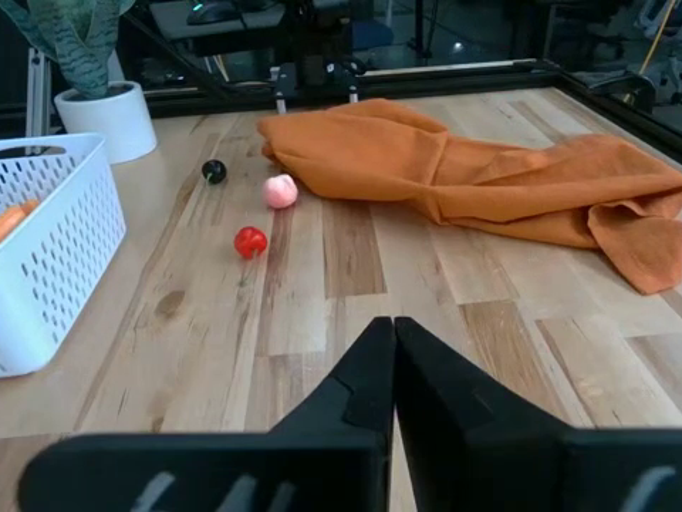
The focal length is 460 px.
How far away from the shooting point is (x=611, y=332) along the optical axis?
27.9 centimetres

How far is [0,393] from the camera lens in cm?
27.3

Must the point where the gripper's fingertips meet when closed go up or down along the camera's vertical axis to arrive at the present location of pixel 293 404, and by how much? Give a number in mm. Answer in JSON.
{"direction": "down", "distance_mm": 62}

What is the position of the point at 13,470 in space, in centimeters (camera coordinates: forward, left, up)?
(23.3, 16.4, -10.7)

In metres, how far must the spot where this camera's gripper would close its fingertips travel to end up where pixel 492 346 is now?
0.19

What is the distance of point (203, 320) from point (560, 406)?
0.730 feet

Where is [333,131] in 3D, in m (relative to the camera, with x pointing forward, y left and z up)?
(0.494, 0.008, 0.133)

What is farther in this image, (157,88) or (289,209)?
(157,88)

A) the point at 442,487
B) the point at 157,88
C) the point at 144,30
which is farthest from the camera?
the point at 157,88

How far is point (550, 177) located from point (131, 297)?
0.36m

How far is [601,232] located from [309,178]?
260 mm

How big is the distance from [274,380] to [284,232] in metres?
0.16

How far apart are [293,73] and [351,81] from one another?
94mm

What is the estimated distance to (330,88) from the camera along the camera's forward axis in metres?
0.69

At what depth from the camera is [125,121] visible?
561 mm

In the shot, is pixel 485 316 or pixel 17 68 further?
pixel 17 68

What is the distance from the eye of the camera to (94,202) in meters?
0.35

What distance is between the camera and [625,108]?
0.57 m

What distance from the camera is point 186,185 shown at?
48.2 cm

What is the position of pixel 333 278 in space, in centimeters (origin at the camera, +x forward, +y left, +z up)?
(33.8, 0.6, -1.6)

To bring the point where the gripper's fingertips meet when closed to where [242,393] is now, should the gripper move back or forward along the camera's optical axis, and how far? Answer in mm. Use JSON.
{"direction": "forward", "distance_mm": 153}

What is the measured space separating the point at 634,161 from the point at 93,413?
436 millimetres

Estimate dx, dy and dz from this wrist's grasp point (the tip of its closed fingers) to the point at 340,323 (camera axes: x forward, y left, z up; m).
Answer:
(0.191, 0.013, -0.025)

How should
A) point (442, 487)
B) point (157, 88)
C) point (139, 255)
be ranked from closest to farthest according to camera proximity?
point (442, 487) → point (139, 255) → point (157, 88)

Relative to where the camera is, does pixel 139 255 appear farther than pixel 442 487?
Yes

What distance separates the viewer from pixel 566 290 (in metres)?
0.31

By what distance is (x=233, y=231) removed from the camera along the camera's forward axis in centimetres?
40.0
